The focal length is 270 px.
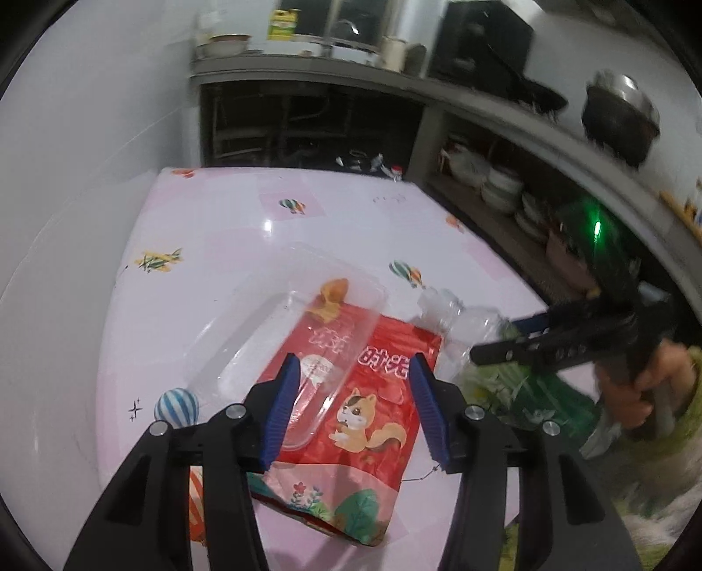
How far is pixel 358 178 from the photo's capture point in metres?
0.551

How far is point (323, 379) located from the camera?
0.218 m

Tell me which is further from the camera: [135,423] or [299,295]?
[299,295]

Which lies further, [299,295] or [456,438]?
[299,295]

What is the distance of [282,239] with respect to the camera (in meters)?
0.344

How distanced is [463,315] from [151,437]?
24.4 centimetres

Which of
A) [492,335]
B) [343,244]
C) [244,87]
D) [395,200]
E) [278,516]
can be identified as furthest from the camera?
[244,87]

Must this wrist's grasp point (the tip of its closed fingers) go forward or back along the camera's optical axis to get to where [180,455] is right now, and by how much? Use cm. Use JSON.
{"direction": "back", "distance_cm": 6.5}

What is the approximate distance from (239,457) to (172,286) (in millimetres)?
252

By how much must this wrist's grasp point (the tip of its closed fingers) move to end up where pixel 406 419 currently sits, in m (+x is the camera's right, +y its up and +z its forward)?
(0.044, -0.067, 0.073)

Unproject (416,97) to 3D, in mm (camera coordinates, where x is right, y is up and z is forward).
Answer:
(288, 894, 958)

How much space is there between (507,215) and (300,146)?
1.106 metres

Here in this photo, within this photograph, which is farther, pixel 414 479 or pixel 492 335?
pixel 492 335

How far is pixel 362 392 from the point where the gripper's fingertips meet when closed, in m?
0.097

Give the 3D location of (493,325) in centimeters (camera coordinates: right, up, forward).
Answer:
(12.2, -2.6, 21.1)

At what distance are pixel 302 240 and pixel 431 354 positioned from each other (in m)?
0.219

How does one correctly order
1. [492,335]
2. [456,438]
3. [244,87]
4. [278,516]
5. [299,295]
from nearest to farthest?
[456,438] → [278,516] → [492,335] → [299,295] → [244,87]

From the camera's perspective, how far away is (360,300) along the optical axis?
29.2 cm

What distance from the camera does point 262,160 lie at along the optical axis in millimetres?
1364

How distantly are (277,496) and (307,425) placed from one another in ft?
0.208

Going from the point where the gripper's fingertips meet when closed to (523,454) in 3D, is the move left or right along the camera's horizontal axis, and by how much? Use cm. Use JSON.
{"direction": "right", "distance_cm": 4.8}

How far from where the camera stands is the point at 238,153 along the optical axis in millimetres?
1301

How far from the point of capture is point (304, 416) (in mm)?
192

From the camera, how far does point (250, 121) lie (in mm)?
1171

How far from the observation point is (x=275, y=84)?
2.829 ft

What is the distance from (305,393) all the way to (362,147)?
1.482 metres

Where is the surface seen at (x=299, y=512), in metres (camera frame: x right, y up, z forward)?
(-0.034, -0.141, 0.131)
